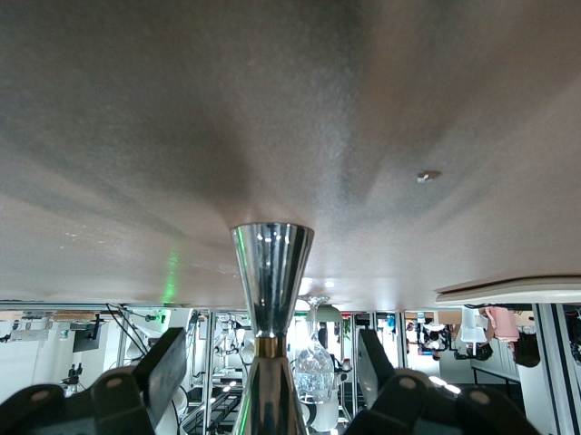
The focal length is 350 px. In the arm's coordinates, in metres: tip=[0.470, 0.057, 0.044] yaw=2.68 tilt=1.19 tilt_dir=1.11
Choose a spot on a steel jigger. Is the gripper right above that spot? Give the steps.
Steel jigger: pixel (271, 268)
Going straight down, the gripper lands at: (271, 236)
Error right in the picture ≈ 0.002 m
Error up in the picture ≈ 0.019 m (as if seen from straight overhead; perspective puts the point's pixel below the landing spot)
Picture right, in the arm's axes = (cos(yaw), sin(yaw)) = (cos(2.68), sin(2.68)) = (-0.895, 0.445)
Picture up, in the arm's axes = (-sin(yaw), cos(yaw)) = (-0.445, -0.895)
Move = error right × picture right + error up × picture up = 0.002 × (-0.895, 0.445) + 0.019 × (-0.445, -0.895) = (-0.010, -0.016) m
Goal = tip + move = (0.470, 0.057) + (-0.010, -0.016) = (0.460, 0.041) m
Distance to move = √((-0.010)² + (-0.016)²) = 0.019 m
Lined up (within 0.02 m)? 0.019 < 0.02, so yes
